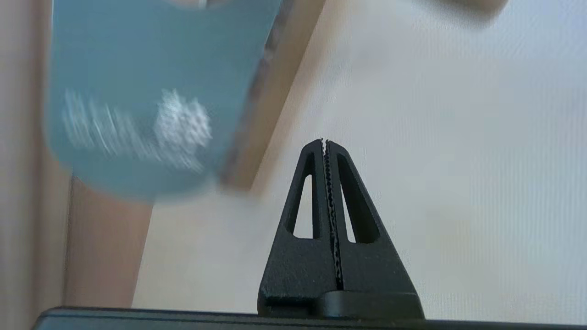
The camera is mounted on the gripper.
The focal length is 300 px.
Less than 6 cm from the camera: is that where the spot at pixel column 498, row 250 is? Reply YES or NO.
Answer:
NO
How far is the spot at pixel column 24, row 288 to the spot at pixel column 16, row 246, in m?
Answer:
0.119 m
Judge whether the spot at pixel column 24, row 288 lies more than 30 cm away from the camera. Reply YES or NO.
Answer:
YES
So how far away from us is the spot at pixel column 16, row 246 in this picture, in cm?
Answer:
52.5 cm
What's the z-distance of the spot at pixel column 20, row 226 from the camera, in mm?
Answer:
509 mm
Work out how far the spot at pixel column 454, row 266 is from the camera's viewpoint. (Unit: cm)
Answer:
12.8 cm
